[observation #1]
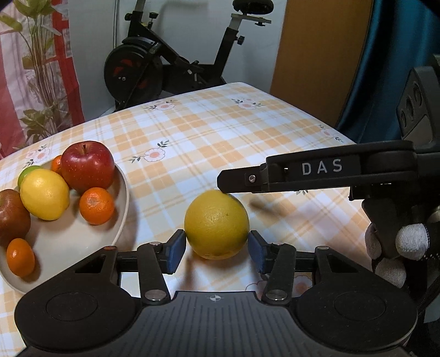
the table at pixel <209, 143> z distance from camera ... 30.4 cm.
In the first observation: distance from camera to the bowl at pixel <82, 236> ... 17.7 cm.
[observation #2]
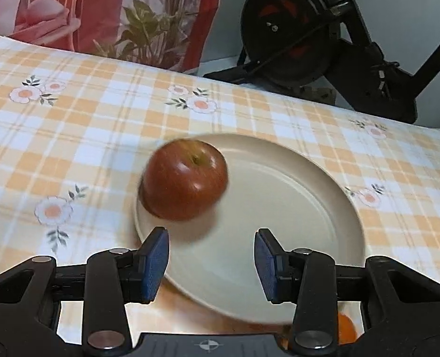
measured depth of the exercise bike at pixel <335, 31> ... 120.0 cm.
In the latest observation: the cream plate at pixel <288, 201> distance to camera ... 32.8 cm.
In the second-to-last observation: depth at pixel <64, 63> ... 57.8 cm.
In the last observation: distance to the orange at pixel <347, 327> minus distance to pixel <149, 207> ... -4.9 cm.
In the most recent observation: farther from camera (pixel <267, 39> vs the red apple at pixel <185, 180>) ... Pixel <267, 39>.
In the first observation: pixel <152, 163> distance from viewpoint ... 26.6 cm.
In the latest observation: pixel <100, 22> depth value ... 68.3 cm.
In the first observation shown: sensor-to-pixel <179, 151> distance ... 28.5 cm.
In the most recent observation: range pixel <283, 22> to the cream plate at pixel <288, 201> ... 119.4 cm.
